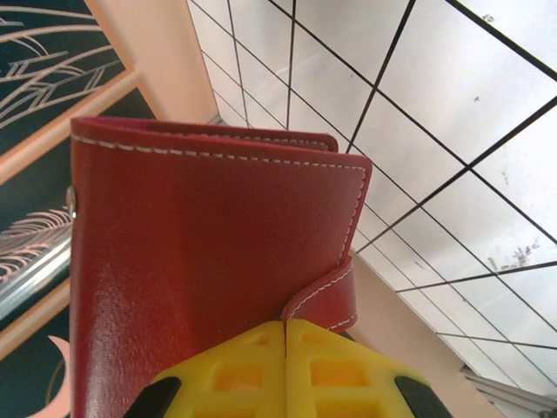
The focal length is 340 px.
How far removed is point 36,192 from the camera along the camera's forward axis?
1.858 feet

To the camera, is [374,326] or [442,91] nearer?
[442,91]

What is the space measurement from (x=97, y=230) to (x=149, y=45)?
20.45 inches

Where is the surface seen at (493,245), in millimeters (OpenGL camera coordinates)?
(198, -30, -314)

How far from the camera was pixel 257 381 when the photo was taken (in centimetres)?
6.8

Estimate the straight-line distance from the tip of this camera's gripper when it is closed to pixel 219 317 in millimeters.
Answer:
19

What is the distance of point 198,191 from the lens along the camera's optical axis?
8.0cm

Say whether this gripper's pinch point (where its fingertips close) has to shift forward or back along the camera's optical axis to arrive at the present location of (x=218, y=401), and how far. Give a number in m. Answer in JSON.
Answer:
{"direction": "back", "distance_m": 0.035}

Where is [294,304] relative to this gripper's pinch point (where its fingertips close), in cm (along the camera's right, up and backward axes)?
(0.2, 0.9, -0.2)

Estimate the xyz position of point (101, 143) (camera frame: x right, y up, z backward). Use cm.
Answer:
(-3.6, 1.4, -7.0)

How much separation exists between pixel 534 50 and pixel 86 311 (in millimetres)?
228

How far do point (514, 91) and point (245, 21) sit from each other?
0.939ft

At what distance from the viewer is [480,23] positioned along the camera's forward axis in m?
0.187

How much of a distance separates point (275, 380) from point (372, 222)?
0.456 meters

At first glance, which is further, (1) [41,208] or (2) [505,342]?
(1) [41,208]

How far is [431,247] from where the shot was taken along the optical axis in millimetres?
412

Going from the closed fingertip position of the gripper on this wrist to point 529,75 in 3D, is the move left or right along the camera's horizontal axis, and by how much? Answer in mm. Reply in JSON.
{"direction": "right", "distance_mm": 135}

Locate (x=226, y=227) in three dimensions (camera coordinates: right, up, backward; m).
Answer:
(-0.013, -0.004, -0.085)

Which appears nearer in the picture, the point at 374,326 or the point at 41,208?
the point at 41,208

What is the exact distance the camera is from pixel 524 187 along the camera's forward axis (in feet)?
0.790

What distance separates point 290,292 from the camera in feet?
0.322

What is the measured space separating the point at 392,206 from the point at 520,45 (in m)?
0.251

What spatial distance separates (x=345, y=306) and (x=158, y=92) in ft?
1.926

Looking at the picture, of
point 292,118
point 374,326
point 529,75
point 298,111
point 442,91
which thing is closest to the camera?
point 529,75

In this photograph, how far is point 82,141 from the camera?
6.9cm

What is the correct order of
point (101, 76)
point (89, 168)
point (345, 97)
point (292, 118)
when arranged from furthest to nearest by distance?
point (101, 76) > point (292, 118) > point (345, 97) > point (89, 168)

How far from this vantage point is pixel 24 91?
429mm
